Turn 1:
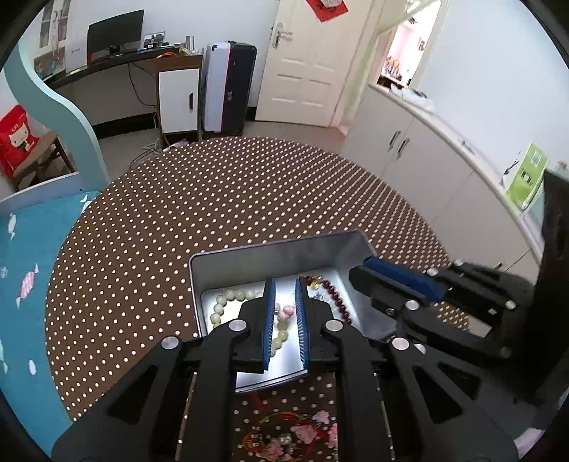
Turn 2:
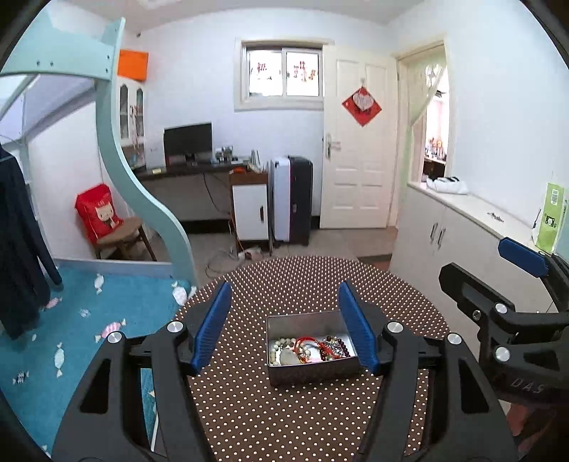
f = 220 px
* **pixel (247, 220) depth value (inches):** 68.5
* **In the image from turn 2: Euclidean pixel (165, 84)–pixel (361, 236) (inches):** 105.0
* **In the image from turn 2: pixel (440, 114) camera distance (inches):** 132.8
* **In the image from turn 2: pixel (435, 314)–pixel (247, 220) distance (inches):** 60.3
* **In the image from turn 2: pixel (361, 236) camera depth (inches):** 88.9
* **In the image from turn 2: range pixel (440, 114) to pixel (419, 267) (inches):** 172.9
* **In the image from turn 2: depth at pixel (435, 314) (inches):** 14.3
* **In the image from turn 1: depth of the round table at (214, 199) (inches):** 10.3
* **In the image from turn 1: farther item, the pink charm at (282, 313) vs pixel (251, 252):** pink charm at (282, 313)
